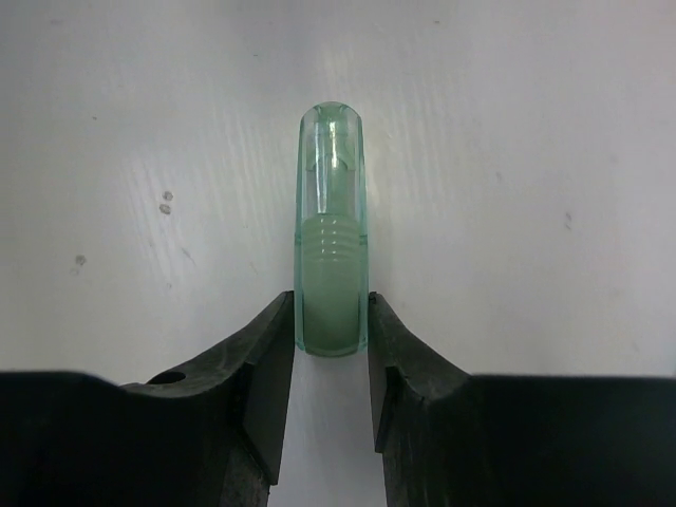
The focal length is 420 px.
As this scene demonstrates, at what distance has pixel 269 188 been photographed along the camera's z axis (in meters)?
0.161

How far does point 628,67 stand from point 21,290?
10.05 inches

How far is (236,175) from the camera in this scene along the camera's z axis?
6.29 inches

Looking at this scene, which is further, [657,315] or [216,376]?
[657,315]

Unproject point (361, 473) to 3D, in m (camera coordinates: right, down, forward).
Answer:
(0.006, 0.092, 0.170)

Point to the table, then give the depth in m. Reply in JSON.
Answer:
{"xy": [528, 160], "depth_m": 0.164}

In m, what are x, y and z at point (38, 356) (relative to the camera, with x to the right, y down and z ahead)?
(-0.122, 0.042, 0.161)

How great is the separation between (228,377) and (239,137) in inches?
4.30

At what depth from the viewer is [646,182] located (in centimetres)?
16.7

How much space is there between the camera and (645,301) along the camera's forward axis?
170 mm

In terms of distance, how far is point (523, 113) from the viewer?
163 millimetres

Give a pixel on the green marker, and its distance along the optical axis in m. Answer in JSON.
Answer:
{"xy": [331, 211], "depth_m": 0.141}

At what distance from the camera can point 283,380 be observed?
0.373ft

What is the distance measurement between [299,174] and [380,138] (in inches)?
1.50

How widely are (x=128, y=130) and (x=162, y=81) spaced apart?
0.023 metres

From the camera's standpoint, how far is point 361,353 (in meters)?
0.166

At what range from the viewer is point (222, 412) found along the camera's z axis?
0.198 feet

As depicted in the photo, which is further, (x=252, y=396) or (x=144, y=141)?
(x=144, y=141)
